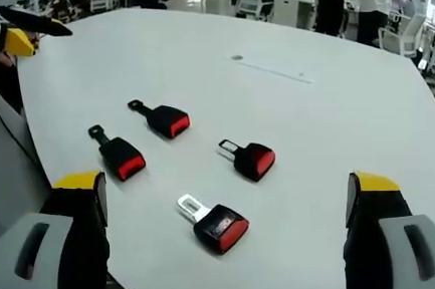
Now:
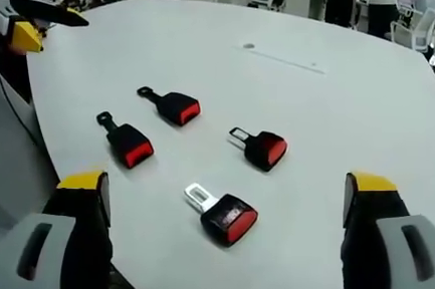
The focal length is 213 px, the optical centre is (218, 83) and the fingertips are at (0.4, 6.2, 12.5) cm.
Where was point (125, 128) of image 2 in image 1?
[116, 142]
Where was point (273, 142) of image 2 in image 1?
[262, 153]
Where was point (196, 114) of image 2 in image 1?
[186, 127]
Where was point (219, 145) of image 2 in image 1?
[209, 156]
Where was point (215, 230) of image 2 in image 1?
[208, 239]
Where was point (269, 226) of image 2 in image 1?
[260, 235]
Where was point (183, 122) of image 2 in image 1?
[173, 135]
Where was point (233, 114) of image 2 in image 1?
[222, 125]
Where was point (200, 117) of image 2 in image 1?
[190, 130]
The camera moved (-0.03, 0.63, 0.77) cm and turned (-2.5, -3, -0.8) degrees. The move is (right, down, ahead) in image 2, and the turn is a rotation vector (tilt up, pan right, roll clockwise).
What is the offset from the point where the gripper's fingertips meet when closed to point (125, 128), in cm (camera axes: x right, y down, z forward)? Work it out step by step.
In image 1: (116, 142)
Lens distortion: too large to triangulate
Estimated depth ≈ 31.5 cm
Right of the camera ≈ -15.0 cm
Down from the camera ≈ 7.3 cm
From the fingertips = (right, down, depth) - fingertips = (-15.0, 7.3, 31.5) - (0.4, 6.2, 12.5) = (-15.4, 1.1, 19.0) cm
Would closing now pinch that exact spot? no
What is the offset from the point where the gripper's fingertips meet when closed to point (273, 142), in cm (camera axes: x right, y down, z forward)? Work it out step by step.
In image 1: (262, 153)
Lens distortion: small
With the camera's turn undone = (262, 153) rotated by (2.5, 3, 0.8) degrees = (272, 144)
Parallax in y = 144 - 142 = 2 px, too small to triangulate
Estimated depth ≈ 28.4 cm
Right of the camera ≈ 7.8 cm
Down from the camera ≈ 8.4 cm
From the fingertips = (right, down, depth) - fingertips = (7.8, 8.4, 28.4) - (0.4, 6.2, 12.5) = (7.4, 2.2, 15.9) cm
Would closing now pinch that exact spot? no
